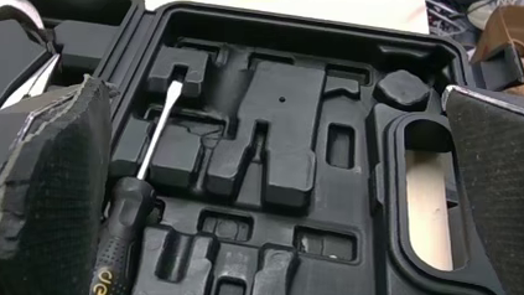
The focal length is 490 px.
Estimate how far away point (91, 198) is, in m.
0.082
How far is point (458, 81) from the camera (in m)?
0.269
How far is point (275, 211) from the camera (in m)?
0.230
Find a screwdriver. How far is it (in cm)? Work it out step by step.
Pixel: (130, 203)
Edge pixels: (104, 224), (140, 234)
Span in the image = sqrt((140 - 104)^2 + (234 - 224)^2) = 37 px
Real span: about 1.6 cm
Distance from the camera = focal length * real span / span in the image = 490 * 1.6 / 37 = 21.2 cm
